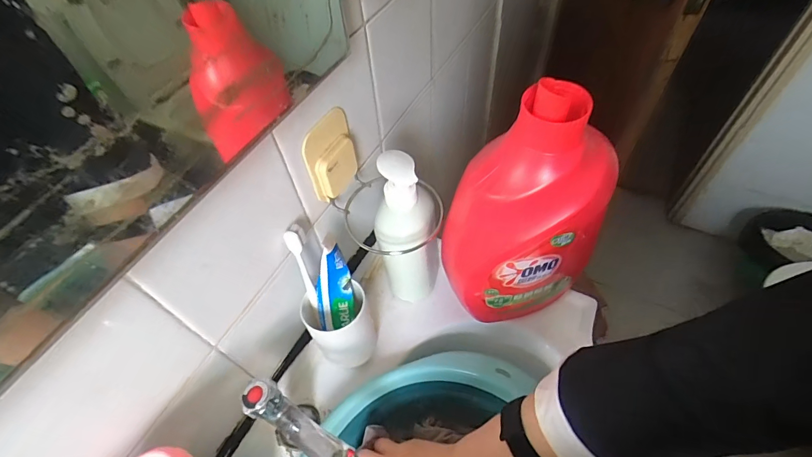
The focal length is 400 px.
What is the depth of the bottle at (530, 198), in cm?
40.5
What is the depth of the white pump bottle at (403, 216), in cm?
47.2
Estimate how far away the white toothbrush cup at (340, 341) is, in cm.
46.2
